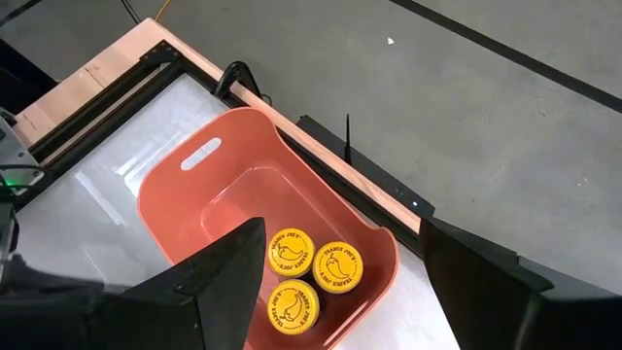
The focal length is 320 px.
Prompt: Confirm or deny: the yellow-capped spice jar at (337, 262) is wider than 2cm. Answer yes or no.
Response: Yes

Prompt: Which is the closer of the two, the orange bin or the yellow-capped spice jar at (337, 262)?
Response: That's the yellow-capped spice jar.

